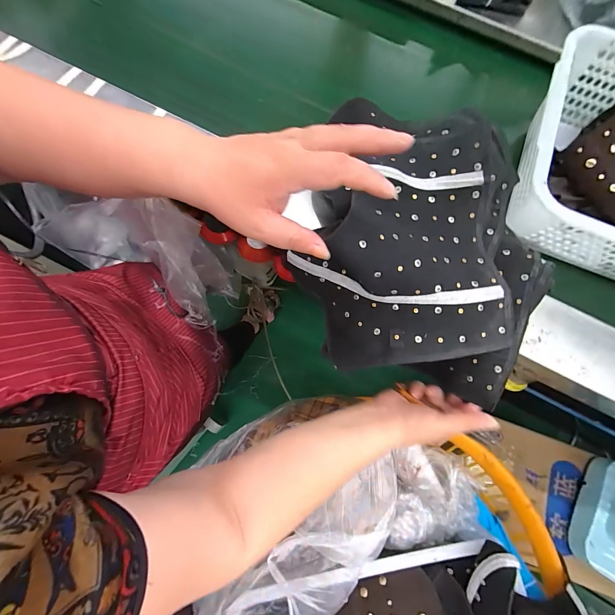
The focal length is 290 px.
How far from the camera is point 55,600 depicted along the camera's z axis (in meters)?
0.130

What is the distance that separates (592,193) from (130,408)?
0.659 metres

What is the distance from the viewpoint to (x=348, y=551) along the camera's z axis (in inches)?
14.53

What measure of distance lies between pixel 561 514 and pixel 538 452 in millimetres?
112

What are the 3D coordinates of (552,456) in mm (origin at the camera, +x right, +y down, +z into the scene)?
(497, 302, 586)

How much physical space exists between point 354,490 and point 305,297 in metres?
0.780

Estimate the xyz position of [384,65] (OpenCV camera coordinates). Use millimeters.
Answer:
(155, -486, 580)

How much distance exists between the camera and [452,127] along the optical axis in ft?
1.087

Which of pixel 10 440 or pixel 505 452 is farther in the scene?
pixel 505 452

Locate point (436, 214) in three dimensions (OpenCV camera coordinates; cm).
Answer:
(14.8, -10.7, 33.4)

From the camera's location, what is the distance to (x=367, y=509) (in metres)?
0.384

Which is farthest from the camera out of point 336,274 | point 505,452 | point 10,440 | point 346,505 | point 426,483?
point 505,452

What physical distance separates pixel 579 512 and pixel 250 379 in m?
0.869

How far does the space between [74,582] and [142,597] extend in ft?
0.144

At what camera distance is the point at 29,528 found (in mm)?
125

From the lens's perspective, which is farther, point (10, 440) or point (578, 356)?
point (578, 356)

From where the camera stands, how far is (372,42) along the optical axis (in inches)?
21.46

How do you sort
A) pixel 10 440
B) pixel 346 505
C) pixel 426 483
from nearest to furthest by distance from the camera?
1. pixel 10 440
2. pixel 346 505
3. pixel 426 483

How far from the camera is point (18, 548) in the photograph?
120mm

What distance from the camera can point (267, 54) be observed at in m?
0.646

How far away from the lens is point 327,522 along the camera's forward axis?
1.273 feet

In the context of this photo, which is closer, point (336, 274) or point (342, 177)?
point (342, 177)

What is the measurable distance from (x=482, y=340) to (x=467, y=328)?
0.067ft
